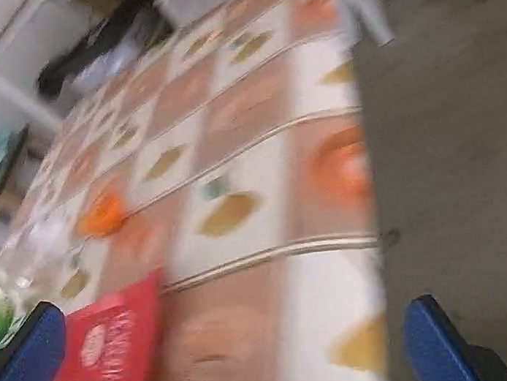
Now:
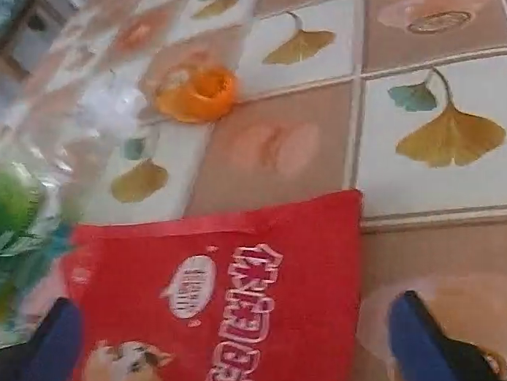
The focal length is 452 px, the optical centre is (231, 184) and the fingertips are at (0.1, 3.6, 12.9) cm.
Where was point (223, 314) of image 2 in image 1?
[104, 359]
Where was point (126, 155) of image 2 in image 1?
[69, 266]
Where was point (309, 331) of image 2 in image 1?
[135, 363]
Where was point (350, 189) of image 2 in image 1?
[161, 266]
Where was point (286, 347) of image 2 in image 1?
[128, 373]
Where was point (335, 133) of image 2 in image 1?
[171, 226]
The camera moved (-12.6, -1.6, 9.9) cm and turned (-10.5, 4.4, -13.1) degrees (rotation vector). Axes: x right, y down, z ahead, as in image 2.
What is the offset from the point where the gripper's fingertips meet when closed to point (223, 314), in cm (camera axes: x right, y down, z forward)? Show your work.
Match in image 1: (104, 359)
Lens distortion: too large to triangulate
Depth by eye: about 19.8 cm
Right of the camera: about -0.4 cm
Down from the camera: about 5.9 cm
From the fingertips = (right, down, depth) - fingertips = (-0.4, 5.9, 19.8) - (0.1, 3.6, 12.9) = (-0.5, 2.3, 6.9) cm
Is that point where the fingertips would close? no
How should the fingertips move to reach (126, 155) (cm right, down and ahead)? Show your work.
Match in image 1: (69, 266)
Lens distortion: too large to triangulate
Depth by eye: about 32.9 cm
Right of the camera: about -7.9 cm
Down from the camera: about -2.2 cm
From the fingertips = (right, down, depth) - fingertips = (-7.9, -2.2, 32.9) - (0.1, 3.6, 12.9) = (-8.0, -5.8, 20.0) cm
Is that point where the fingertips would close? no
